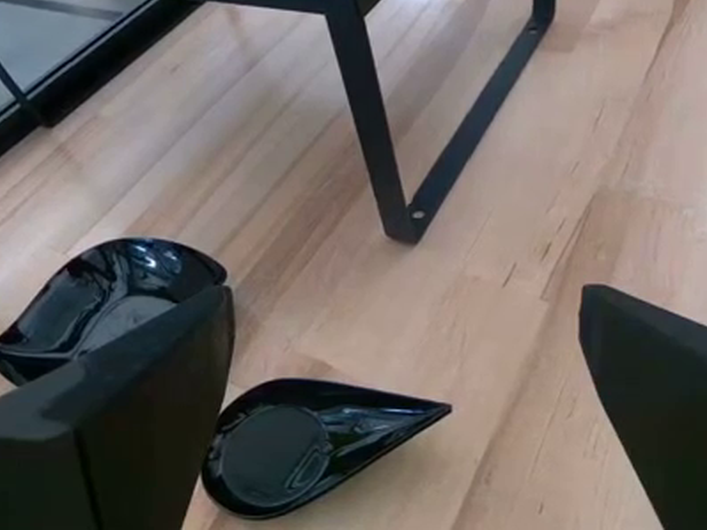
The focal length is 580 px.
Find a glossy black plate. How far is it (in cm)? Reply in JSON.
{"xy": [307, 429], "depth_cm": 22.1}
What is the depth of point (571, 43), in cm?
36.8
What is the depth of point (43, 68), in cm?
45.9
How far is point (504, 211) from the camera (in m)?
0.287
